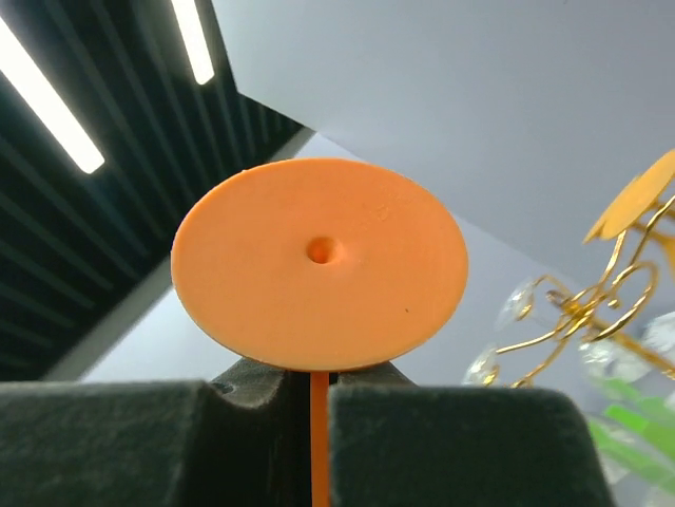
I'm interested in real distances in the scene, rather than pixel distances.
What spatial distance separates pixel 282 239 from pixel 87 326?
349.6 cm

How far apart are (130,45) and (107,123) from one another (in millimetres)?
416

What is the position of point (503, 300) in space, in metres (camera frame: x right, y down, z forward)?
(0.378, 0.102, 0.957)

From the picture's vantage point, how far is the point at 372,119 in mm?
968

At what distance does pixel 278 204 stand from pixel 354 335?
0.136 feet

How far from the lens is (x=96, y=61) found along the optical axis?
193.1 centimetres

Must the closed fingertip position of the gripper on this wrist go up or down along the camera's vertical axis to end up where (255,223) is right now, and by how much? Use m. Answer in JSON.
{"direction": "up", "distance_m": 0.028}

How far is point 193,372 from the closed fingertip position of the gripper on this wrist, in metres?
0.817

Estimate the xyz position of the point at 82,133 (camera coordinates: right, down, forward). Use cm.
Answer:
(-113.6, -54.1, 180.0)

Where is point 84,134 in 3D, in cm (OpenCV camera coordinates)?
(-113.2, -53.9, 180.9)

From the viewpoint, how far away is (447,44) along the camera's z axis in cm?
70.2

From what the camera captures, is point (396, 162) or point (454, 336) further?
point (396, 162)

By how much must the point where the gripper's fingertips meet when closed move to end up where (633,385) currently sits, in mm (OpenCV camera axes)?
(281, 101, 234)

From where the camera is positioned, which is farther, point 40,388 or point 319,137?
point 319,137

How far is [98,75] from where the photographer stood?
197.0 centimetres

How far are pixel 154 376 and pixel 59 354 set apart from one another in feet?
8.713

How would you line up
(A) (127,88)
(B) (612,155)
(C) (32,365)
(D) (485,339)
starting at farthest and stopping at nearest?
1. (C) (32,365)
2. (A) (127,88)
3. (D) (485,339)
4. (B) (612,155)

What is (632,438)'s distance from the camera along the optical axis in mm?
339

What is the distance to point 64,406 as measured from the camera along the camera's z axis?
3.2 centimetres

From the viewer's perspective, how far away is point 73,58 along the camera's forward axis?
6.004 ft

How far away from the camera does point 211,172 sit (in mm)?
3213

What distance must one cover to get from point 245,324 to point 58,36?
2.224m

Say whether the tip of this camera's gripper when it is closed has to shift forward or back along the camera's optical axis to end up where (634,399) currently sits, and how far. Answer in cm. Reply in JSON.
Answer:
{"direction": "forward", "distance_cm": 23.7}

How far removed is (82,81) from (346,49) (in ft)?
5.530

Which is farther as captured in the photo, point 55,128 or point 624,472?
point 55,128

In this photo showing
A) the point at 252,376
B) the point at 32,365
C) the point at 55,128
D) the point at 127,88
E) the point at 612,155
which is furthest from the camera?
the point at 32,365

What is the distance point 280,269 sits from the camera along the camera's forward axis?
9.7 centimetres
